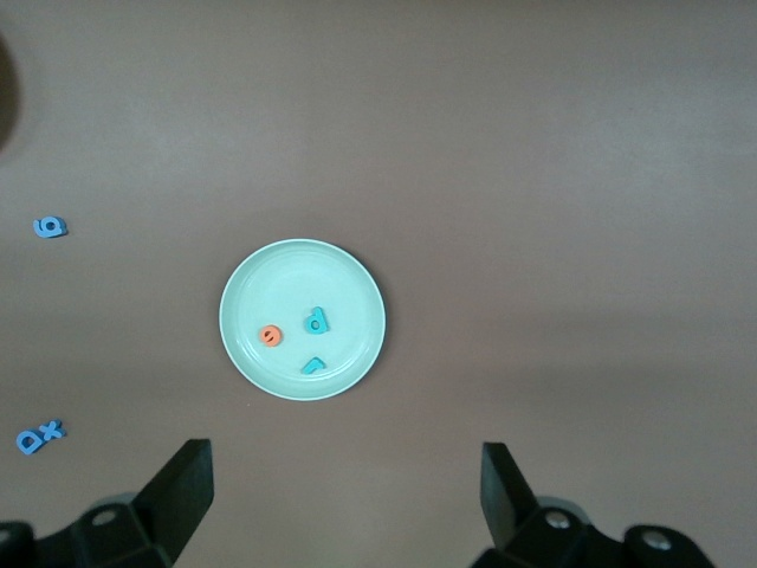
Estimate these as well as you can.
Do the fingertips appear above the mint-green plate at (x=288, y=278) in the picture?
no

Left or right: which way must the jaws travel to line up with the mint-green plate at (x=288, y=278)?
left

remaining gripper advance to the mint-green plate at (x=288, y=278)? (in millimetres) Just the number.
400

